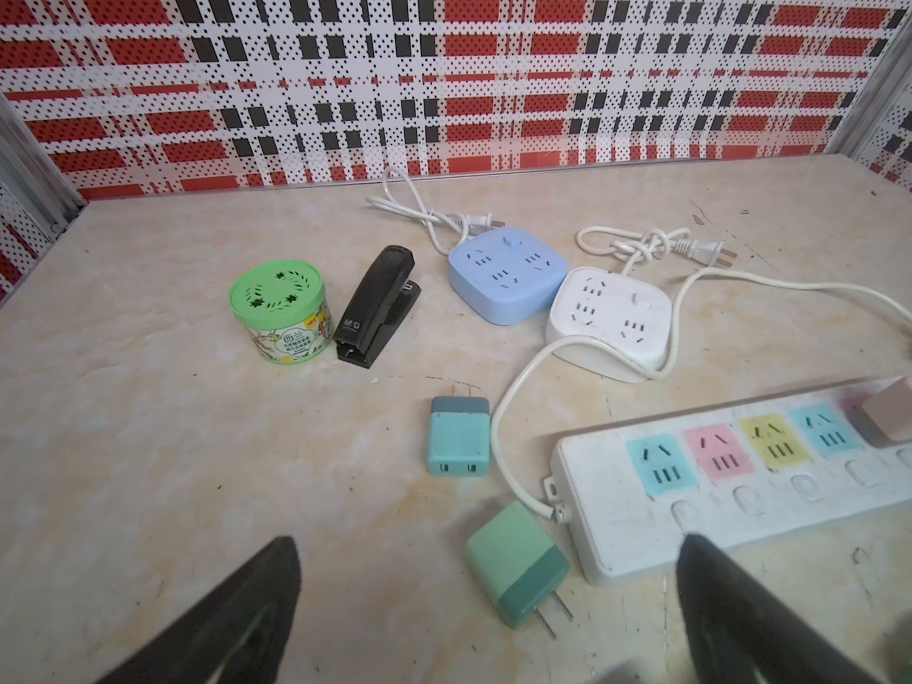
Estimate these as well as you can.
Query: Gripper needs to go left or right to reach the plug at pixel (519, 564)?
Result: right
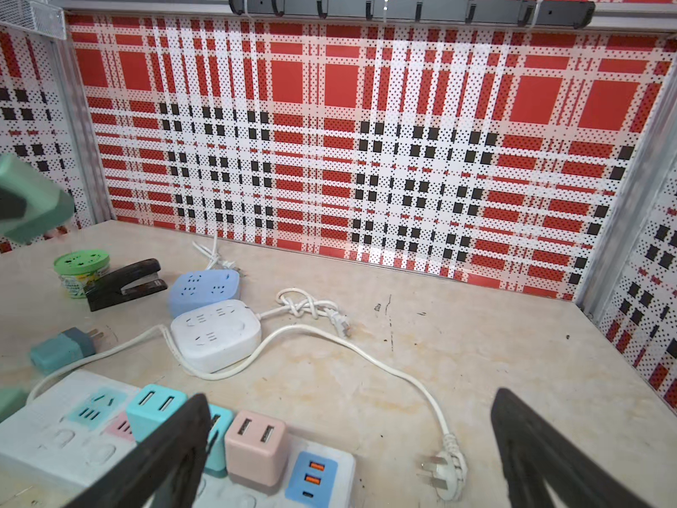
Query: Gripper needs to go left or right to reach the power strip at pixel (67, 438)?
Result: left
